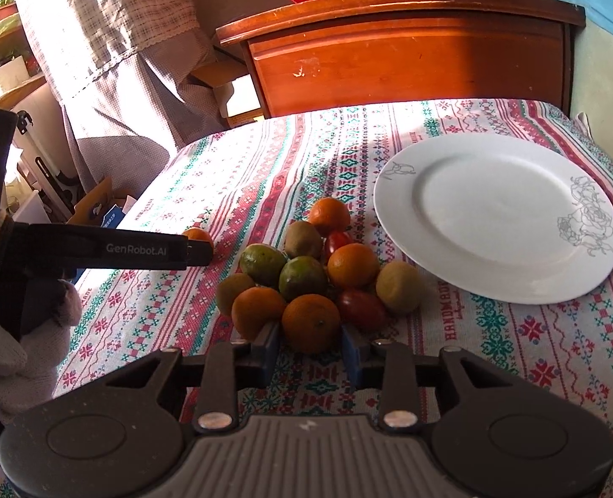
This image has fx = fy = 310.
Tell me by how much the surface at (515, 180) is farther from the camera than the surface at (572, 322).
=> approx. 9.2 cm
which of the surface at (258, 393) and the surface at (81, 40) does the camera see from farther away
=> the surface at (81, 40)
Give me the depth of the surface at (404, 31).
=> approx. 30.3 cm
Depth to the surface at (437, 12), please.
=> approx. 27.2 cm
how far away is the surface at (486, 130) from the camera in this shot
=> approx. 29.7 cm
